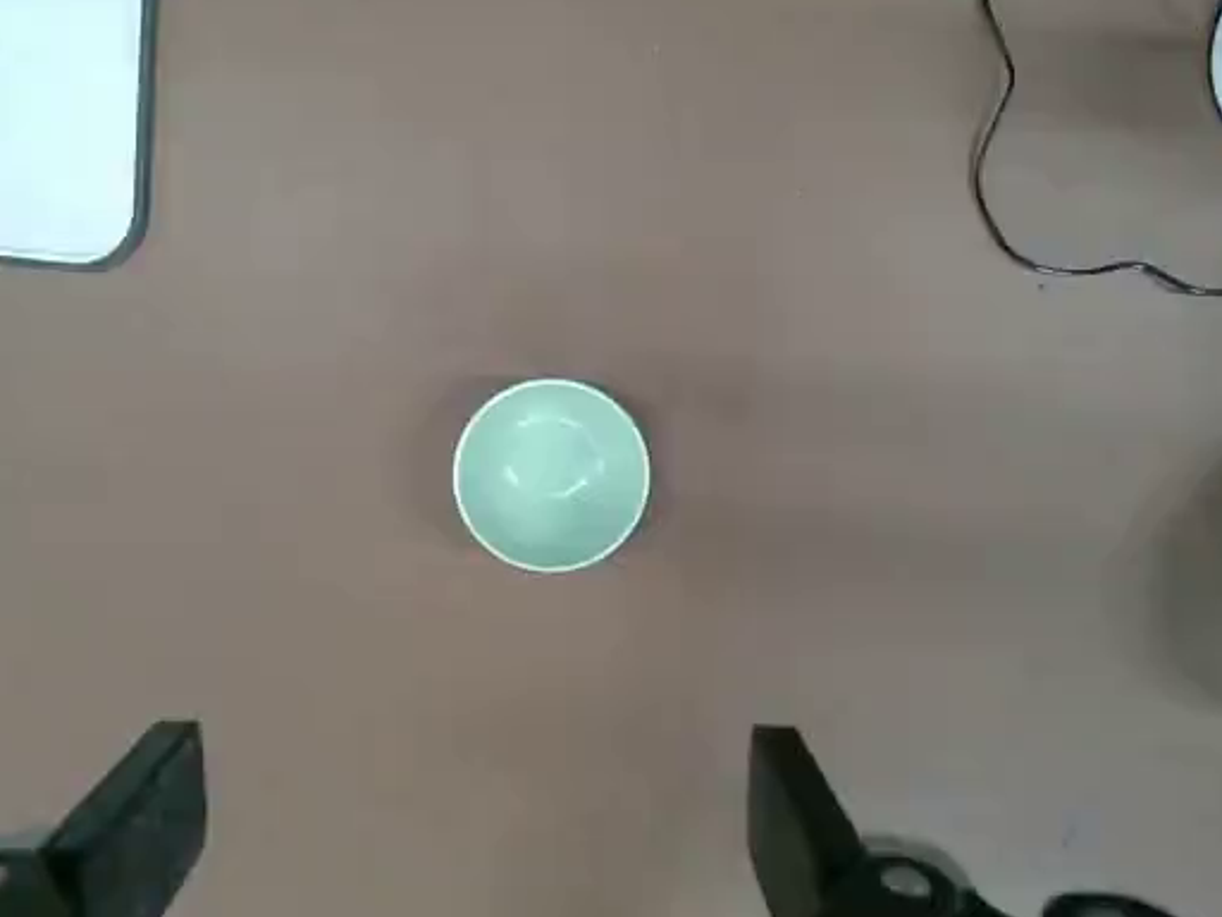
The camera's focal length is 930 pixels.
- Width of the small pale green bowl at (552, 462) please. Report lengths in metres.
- Somewhere near 0.123 metres.
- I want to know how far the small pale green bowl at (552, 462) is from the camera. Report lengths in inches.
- Estimated at 23.8 inches.
